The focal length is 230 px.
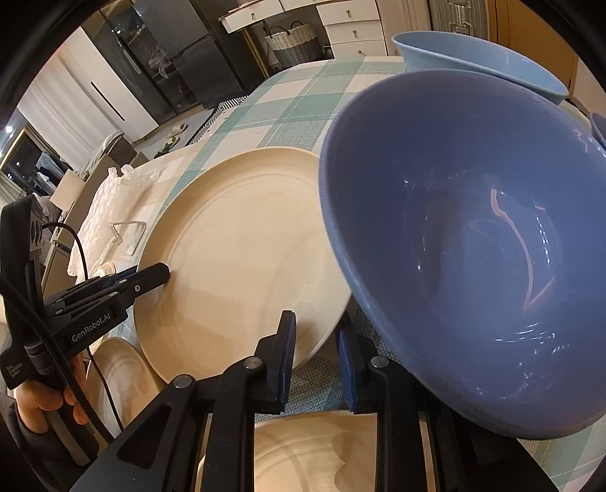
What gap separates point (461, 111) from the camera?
89 mm

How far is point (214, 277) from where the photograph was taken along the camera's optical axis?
172 millimetres

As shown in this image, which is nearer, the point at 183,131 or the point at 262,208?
the point at 262,208

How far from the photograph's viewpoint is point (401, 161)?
0.322 ft

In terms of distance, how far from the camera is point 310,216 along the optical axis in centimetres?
16.0

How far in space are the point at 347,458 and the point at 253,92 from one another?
49.8 centimetres

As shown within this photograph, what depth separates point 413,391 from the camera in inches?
2.32

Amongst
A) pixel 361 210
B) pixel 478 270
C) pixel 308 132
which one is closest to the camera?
pixel 361 210

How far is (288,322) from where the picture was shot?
0.106m

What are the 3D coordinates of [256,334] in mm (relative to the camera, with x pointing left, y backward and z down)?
(37, -143, 48)

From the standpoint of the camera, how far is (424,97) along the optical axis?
8.3cm

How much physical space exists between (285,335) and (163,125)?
3185 millimetres

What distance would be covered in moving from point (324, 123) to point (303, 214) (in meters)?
0.135

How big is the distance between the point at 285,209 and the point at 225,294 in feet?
0.254

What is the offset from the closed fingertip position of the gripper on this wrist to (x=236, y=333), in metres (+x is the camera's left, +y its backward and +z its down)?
(0.054, -0.019, 0.013)

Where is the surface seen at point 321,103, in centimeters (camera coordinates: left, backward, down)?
(-1.0, -24.9, -20.4)

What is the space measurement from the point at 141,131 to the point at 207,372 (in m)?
3.539

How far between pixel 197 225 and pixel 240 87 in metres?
1.984

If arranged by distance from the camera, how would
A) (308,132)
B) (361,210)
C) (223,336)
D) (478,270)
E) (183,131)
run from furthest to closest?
1. (183,131)
2. (308,132)
3. (223,336)
4. (478,270)
5. (361,210)

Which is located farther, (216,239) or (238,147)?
(238,147)

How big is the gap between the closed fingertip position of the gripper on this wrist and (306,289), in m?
0.024

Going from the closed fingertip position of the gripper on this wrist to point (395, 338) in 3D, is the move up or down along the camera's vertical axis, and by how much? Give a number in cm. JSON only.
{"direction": "up", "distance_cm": 1.9}

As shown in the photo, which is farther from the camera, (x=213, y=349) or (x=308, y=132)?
(x=308, y=132)

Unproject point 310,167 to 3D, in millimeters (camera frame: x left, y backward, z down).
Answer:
(2, -159, -68)

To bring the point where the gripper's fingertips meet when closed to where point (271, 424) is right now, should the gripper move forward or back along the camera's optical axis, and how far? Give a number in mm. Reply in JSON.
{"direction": "back", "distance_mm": 33}

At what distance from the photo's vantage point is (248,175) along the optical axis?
0.617 ft

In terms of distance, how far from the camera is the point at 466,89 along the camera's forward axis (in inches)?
3.07
